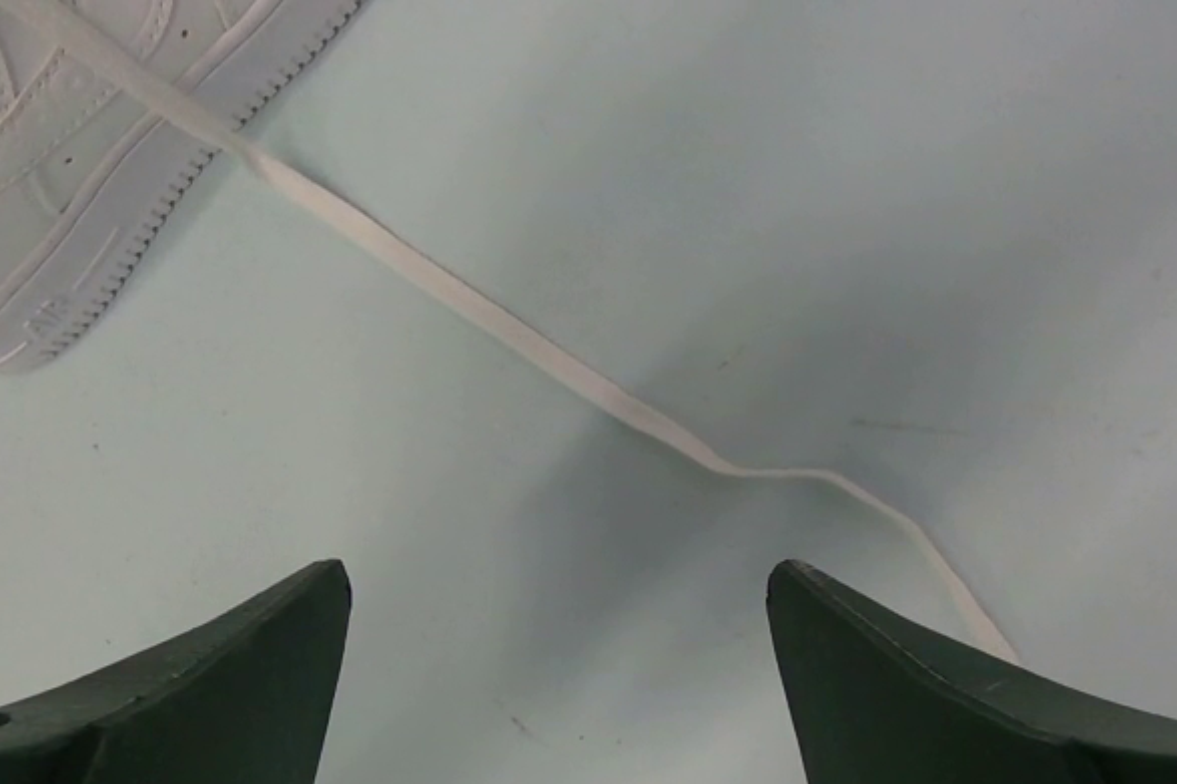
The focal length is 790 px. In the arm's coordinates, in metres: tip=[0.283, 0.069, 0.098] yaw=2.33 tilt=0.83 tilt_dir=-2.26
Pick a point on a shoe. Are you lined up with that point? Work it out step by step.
Shoe: pixel (47, 179)
Going straight down, the gripper lands at: (597, 522)
Offset right in the picture ~ -0.131 m
Offset up in the picture ~ 0.090 m
Picture right, in the arm's axes = (cos(yaw), sin(yaw)) = (cos(2.33), sin(2.33)) = (-0.688, 0.725)
Picture up, in the arm's axes = (-sin(yaw), cos(yaw)) = (-0.725, -0.688)
Move = offset right * picture right + offset up * picture up = -0.131 * (-0.688, 0.725) + 0.090 * (-0.725, -0.688) = (0.025, -0.157) m
Goal = tip + move = (0.283, 0.069) + (0.025, -0.157) = (0.308, -0.088) m
Length of the move = sqrt(0.025**2 + (-0.157)**2) = 0.159 m
Lined up (within 0.02 m)? 0.159 >= 0.02, so no
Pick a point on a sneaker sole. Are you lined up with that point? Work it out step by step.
Sneaker sole: pixel (29, 321)
Going straight down, the gripper lands at: (597, 522)
Offset right in the picture ~ -0.164 m
Offset up in the picture ~ 0.060 m
Picture right, in the arm's axes = (cos(yaw), sin(yaw)) = (cos(2.33), sin(2.33)) = (-0.688, 0.725)
Picture up, in the arm's axes = (-sin(yaw), cos(yaw)) = (-0.725, -0.688)
Move = offset right * picture right + offset up * picture up = -0.164 * (-0.688, 0.725) + 0.060 * (-0.725, -0.688) = (0.069, -0.160) m
Goal = tip + move = (0.283, 0.069) + (0.069, -0.160) = (0.352, -0.091) m
Length of the move = sqrt(0.069**2 + (-0.160)**2) = 0.174 m
Lined up (within 0.02 m)? 0.174 >= 0.02, so no
